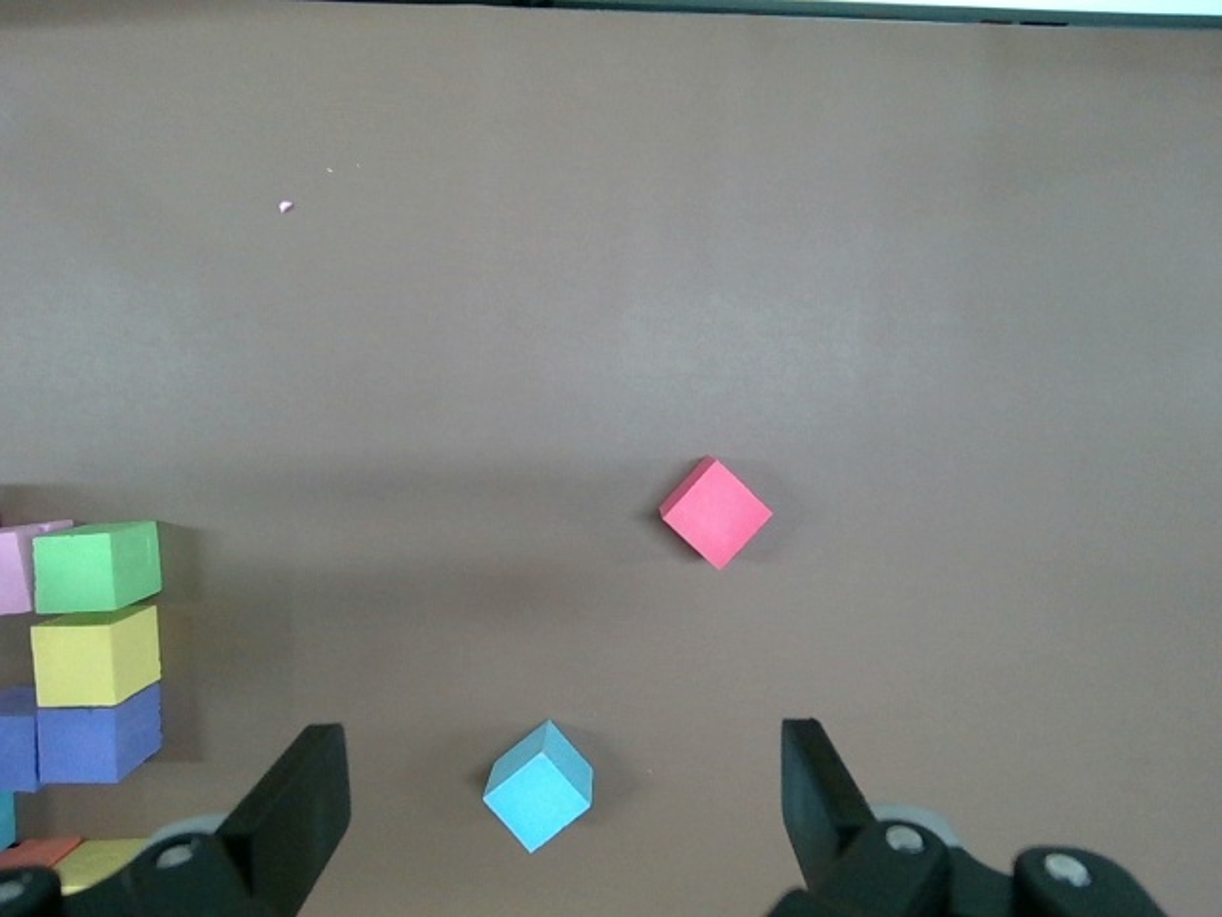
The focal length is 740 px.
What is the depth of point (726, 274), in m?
0.597
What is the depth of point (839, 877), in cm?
9.6
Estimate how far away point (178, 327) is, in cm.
59.7
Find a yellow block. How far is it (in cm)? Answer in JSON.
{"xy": [100, 658], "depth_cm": 55.1}
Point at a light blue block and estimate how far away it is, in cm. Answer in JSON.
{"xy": [541, 784], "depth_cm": 56.3}
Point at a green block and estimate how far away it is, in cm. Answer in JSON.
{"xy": [90, 568], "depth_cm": 54.2}
